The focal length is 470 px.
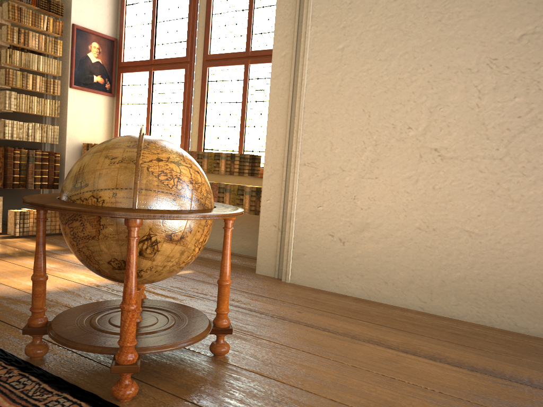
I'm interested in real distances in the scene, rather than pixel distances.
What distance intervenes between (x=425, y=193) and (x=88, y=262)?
3.16 meters

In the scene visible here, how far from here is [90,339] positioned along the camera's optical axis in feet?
8.43

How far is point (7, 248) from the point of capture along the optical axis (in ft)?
19.6

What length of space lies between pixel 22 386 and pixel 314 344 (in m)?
1.89

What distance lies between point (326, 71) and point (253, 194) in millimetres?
1801

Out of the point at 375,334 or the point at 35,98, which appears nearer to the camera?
the point at 375,334

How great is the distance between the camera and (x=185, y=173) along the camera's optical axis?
264 cm

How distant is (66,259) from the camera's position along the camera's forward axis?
222 inches

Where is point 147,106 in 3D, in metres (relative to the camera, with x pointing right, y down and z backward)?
(-2.03, -1.75, -7.72)

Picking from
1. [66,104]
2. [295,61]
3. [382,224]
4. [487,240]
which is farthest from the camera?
[66,104]

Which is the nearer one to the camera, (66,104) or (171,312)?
(171,312)

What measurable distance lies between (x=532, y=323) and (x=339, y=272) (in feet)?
5.98

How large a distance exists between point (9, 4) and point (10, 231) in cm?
321

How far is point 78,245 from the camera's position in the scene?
8.37 feet

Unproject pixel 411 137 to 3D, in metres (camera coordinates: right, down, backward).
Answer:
(1.36, -0.73, -4.55)

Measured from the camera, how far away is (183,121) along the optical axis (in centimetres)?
734

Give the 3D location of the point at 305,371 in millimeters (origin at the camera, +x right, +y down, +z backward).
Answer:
(212, 999, -2954)

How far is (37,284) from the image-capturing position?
2.77 m

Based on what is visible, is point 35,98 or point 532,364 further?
point 35,98

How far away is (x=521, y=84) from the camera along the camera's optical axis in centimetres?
404

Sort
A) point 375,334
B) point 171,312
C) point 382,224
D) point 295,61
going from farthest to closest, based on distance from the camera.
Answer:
point 295,61, point 382,224, point 375,334, point 171,312

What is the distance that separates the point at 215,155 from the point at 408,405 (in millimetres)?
4390

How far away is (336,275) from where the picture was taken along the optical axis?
5013mm
